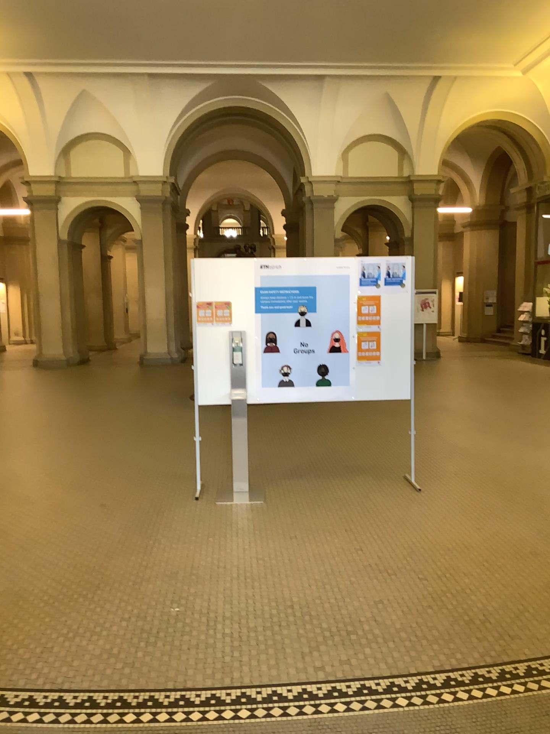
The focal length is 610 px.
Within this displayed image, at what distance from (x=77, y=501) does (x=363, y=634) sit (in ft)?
8.60

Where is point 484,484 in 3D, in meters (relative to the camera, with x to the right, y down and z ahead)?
(1.66, 0.99, 4.78)

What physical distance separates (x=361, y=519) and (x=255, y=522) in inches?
29.5

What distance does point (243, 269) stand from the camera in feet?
16.2

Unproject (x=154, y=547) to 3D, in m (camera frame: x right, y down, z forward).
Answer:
(-0.76, 1.20, 3.86)

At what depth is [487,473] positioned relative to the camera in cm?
498

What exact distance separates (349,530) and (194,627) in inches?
58.9

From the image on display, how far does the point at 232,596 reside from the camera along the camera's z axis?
127 inches

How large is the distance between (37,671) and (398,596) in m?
1.78

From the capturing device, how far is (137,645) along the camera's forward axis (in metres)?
2.78

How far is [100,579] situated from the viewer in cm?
345

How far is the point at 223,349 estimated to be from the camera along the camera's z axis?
4.96 m

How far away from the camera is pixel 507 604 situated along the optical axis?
3092 mm

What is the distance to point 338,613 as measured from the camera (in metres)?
3.03

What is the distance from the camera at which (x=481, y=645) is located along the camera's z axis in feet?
9.00

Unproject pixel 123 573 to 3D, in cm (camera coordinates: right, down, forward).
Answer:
(-87, 124, 352)
